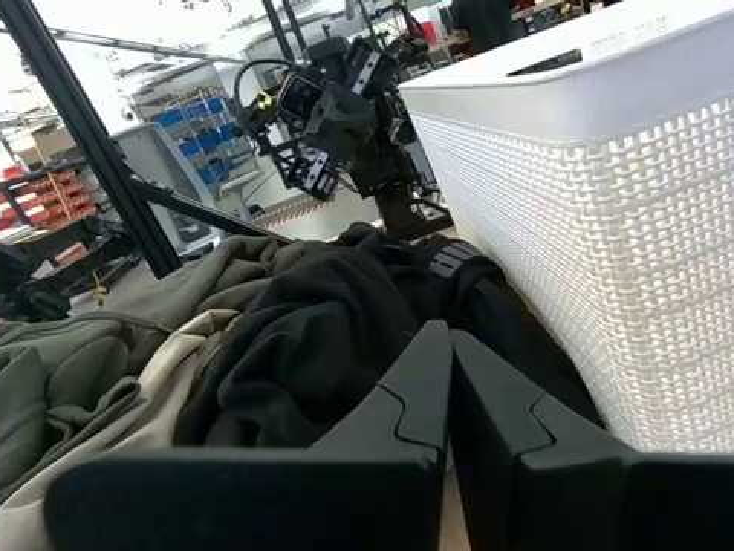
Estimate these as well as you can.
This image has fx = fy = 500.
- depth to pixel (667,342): 18.2 centimeters
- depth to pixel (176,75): 416.5 centimeters
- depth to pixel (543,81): 15.3 centimeters
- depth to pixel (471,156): 26.8 centimeters
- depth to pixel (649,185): 15.3 centimeters
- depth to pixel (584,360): 23.6 centimeters
